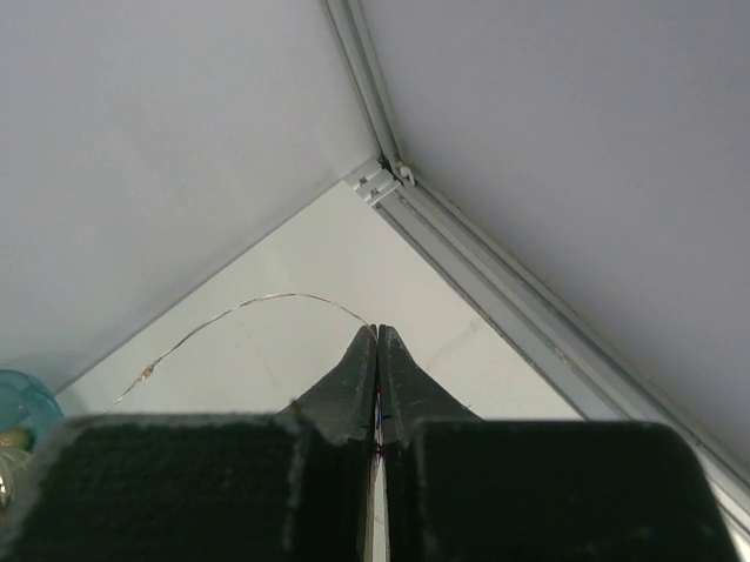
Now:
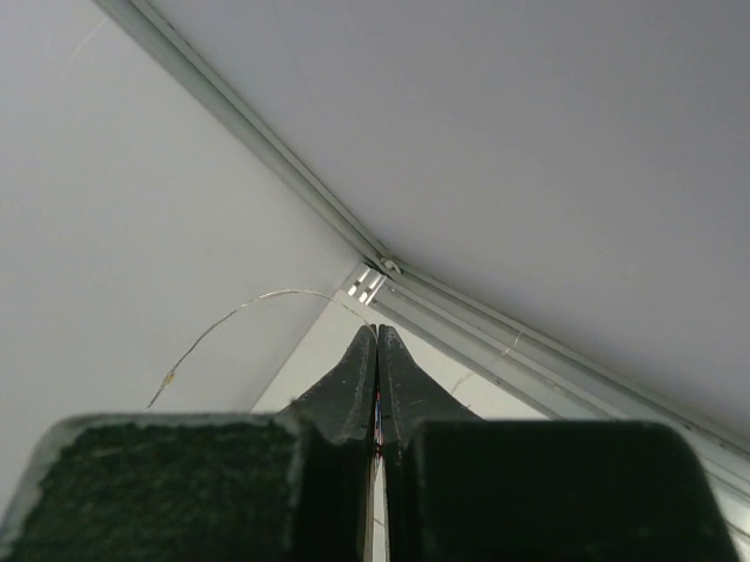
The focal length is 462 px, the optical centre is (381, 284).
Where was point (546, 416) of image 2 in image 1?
[545, 385]
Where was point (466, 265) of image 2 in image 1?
[516, 195]
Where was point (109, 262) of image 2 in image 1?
[77, 35]
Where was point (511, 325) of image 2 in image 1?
[528, 278]
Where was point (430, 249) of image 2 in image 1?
[476, 165]
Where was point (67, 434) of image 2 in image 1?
on the gripper
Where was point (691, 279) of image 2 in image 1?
out of view
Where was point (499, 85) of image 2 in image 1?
out of view
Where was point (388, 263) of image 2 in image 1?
[403, 170]
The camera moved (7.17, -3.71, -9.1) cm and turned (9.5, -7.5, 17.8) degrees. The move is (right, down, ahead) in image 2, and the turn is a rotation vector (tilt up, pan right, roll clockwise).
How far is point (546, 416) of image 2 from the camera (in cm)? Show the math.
Same point in image 1: (545, 385)
Lens distortion: small
With the camera's turn undone = (545, 385) rotated by (-9.5, 7.5, -17.8) degrees = (664, 405)
Parallax in x = 664 - 546 = 118 px
Pixels from centre = 664 - 381 = 283 px
Depth = (focal length * move right - pixels from centre * move ahead) / parallax = (462 * 7.17 - 283 * (-9.1)) / 118 = (3312.54 - (-2575.3)) / 118 = 5887.84 / 118 = 49.9 cm
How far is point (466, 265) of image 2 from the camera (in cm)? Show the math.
Same point in image 1: (516, 195)
Lens distortion: small
With the camera's turn undone = (516, 195) rotated by (-9.5, 7.5, -17.8) degrees = (556, 223)
Parallax in x = 556 - 466 = 90 px
Pixels from centre = 556 - 381 = 175 px
Depth = (focal length * move right - pixels from centre * move ahead) / parallax = (462 * 7.17 - 175 * (-9.1)) / 90 = (3312.54 - (-1592.5)) / 90 = 4905.04 / 90 = 54.5 cm
